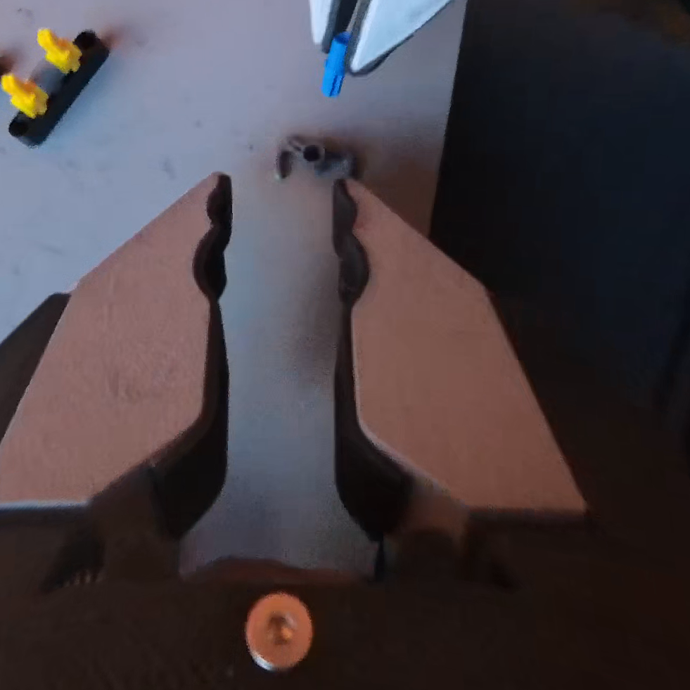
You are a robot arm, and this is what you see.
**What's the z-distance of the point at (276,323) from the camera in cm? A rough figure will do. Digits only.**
16

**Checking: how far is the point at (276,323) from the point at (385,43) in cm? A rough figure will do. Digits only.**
8

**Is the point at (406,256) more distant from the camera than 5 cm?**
Yes

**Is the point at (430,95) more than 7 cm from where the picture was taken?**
Yes

